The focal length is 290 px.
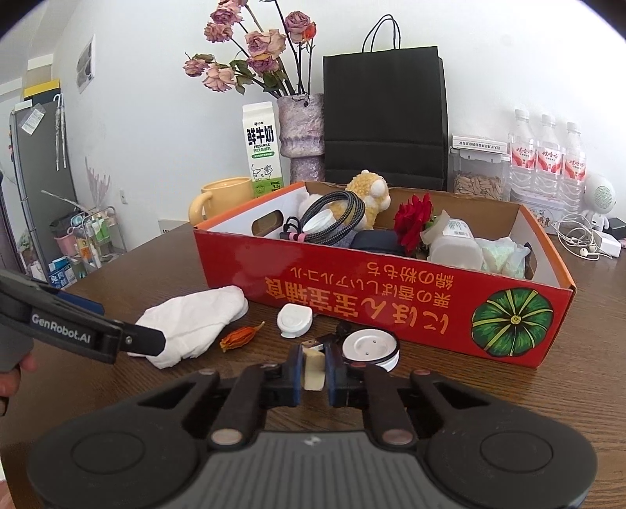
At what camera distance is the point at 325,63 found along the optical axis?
1.602 ft

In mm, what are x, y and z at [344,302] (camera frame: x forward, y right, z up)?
(221, 24, -15)

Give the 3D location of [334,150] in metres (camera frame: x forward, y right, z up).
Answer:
(0.577, 0.046, 0.282)

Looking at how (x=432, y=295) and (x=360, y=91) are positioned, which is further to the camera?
(x=360, y=91)

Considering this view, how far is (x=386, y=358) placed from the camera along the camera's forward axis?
0.181 meters

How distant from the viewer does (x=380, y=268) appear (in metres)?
0.190

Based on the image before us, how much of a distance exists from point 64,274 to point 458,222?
8.903 ft

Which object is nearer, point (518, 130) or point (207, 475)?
point (207, 475)

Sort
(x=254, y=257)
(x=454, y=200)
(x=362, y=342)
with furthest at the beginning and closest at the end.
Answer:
(x=454, y=200) → (x=254, y=257) → (x=362, y=342)

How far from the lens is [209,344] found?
0.693 ft

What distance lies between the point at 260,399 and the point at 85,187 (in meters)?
2.524

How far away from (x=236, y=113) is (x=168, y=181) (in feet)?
1.663

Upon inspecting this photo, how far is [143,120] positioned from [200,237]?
1216 mm

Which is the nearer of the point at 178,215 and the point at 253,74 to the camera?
the point at 253,74

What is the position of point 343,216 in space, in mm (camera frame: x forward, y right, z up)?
(315, 33, 73)

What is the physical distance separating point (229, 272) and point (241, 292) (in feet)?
0.102

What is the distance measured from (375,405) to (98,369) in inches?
9.81

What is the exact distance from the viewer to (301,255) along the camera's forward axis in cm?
21.7

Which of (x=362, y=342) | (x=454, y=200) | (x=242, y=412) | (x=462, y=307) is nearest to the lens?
(x=242, y=412)

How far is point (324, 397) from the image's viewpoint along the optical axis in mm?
176

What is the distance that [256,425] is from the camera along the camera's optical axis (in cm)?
6.3

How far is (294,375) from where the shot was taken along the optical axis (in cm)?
9.7

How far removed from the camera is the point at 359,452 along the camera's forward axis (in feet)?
0.167
